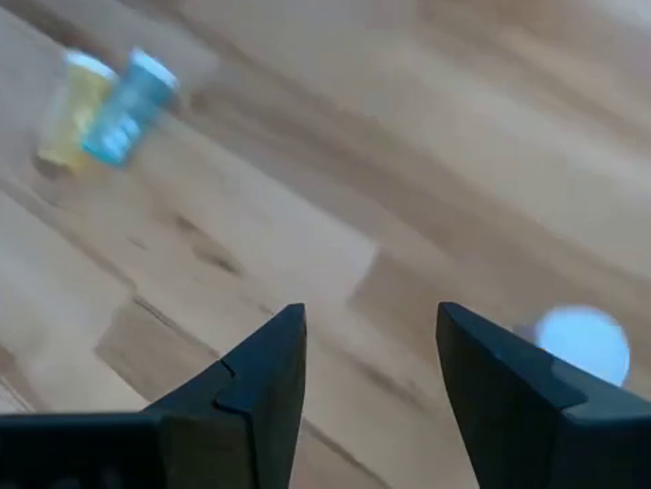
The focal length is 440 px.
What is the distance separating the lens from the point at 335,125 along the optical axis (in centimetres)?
23.7

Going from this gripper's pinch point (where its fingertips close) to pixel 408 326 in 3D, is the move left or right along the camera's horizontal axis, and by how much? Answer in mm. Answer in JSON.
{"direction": "right", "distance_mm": 27}

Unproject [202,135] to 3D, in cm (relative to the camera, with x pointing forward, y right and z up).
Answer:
(25.4, -7.0, 6.3)

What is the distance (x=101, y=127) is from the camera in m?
0.258

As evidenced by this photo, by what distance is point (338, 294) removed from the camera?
0.220 meters

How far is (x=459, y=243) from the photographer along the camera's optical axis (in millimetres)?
212

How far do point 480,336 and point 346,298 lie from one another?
137 mm

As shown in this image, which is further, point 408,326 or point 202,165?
point 202,165

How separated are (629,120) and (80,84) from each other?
310 mm

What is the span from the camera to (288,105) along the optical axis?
0.806 feet

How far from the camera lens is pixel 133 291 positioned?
0.805ft

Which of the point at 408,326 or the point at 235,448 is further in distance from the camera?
the point at 408,326

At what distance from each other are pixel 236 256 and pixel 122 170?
0.092 m

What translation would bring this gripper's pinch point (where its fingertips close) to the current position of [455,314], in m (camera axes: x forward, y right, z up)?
(-0.011, 0.016, 0.003)

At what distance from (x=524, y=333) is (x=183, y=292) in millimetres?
173

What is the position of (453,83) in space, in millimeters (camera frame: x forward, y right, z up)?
(227, 67, 84)

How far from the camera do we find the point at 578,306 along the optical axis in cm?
19.5

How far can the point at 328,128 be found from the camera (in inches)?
9.36

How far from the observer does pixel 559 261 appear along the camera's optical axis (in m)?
0.200

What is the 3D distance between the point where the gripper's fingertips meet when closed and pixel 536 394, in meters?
0.049

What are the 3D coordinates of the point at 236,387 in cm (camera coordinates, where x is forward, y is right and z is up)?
(6.5, -1.3, -2.1)

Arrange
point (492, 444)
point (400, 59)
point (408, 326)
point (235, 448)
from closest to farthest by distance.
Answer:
point (235, 448), point (492, 444), point (408, 326), point (400, 59)

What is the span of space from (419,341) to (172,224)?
148mm

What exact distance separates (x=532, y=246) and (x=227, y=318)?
15.6 cm

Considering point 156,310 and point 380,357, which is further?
point 156,310

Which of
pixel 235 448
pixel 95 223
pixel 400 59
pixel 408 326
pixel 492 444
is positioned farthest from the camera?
pixel 95 223

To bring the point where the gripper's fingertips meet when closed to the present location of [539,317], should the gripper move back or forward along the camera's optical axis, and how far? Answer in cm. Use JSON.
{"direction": "forward", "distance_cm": 8.9}
